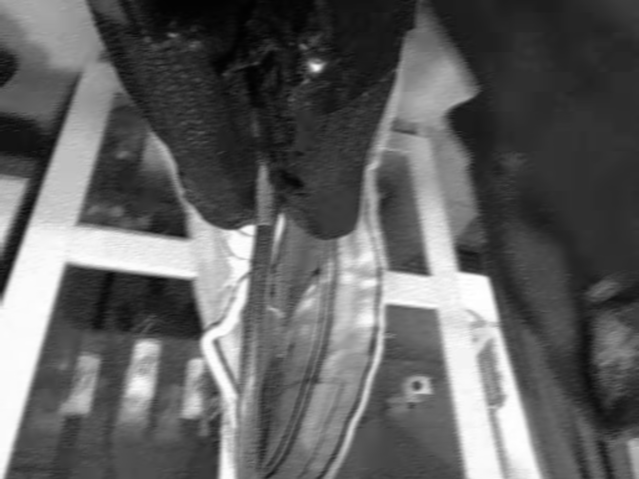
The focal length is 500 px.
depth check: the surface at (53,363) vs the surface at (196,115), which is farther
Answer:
The surface at (53,363) is farther.
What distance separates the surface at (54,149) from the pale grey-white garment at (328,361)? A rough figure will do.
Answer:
roughly 85 cm
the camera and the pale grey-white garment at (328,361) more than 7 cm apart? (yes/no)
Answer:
Yes
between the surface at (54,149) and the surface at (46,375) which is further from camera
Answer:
Probably the surface at (54,149).
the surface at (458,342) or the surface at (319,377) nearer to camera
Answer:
The closer one is the surface at (319,377).
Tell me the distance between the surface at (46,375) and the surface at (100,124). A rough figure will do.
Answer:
About 45 cm.
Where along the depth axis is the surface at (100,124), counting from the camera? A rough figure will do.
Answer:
Roughly 89 cm.
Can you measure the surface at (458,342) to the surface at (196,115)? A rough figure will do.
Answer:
Somewhere around 87 cm.
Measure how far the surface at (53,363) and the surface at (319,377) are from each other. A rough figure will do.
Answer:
About 67 cm, straight-line.
